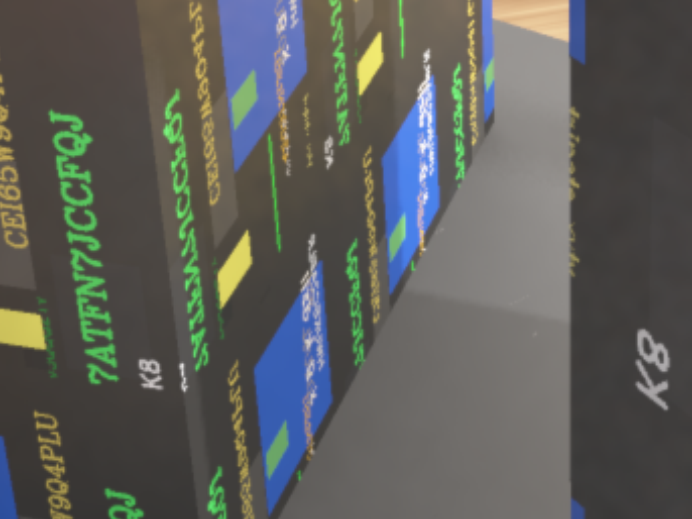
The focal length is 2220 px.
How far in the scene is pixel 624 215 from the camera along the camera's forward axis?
372mm

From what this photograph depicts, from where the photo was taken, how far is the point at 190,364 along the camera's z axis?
386mm

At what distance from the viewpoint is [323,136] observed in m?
0.44

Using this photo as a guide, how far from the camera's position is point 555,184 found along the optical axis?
545mm

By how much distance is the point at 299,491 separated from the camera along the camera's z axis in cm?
45.2

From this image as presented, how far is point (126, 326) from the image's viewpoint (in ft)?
1.25
